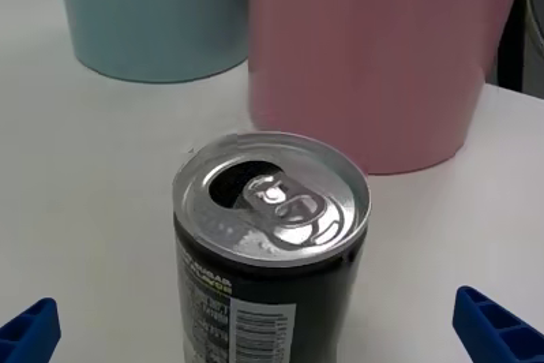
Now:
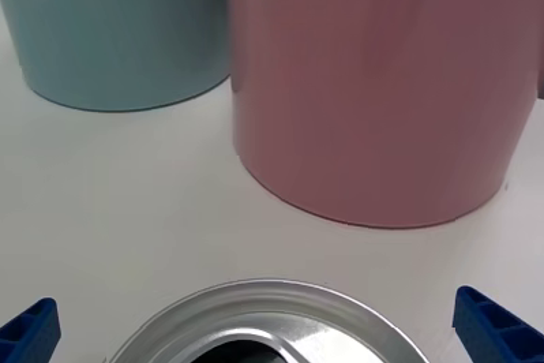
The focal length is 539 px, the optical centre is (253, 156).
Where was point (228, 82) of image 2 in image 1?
[245, 64]
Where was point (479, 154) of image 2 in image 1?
[440, 114]
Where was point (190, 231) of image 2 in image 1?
hidden
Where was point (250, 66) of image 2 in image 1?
[265, 41]
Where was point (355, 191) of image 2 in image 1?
[344, 141]
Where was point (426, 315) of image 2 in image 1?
[395, 231]
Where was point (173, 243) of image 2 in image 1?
hidden
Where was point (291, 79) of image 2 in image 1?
[296, 50]
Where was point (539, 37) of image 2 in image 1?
[483, 21]
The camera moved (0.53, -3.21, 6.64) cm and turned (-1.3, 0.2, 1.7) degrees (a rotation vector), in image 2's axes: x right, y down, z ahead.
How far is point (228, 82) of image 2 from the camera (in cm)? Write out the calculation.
Same point in image 1: (245, 64)
Lens distortion: small
Corrected for the turn = (245, 64) rotated by (1.3, -0.2, -1.7) degrees = (240, 52)
Disparity in y = 52 - 82 = -30 px
Pixels from centre = 52 - 156 = -104 px
Depth = (focal length · move down - pixels from centre · move ahead) / disparity = (539 · (-3.21) - (-104) · 6.64) / (-30) = (-1730.19 - (-690.56)) / (-30) = -1039.63 / (-30) = 34.7 cm
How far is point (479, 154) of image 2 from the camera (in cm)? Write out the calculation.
Same point in image 1: (440, 114)
Lens distortion: small
Corrected for the turn = (440, 114) rotated by (1.3, -0.2, -1.7) degrees = (437, 96)
Disparity in y = 96 - 154 = -58 px
Pixels from centre = 96 - 156 = -60 px
Depth = (focal length · move down - pixels from centre · move ahead) / disparity = (539 · (-3.21) - (-60) · 6.64) / (-58) = (-1730.19 - (-398.4)) / (-58) = -1331.79 / (-58) = 23.0 cm
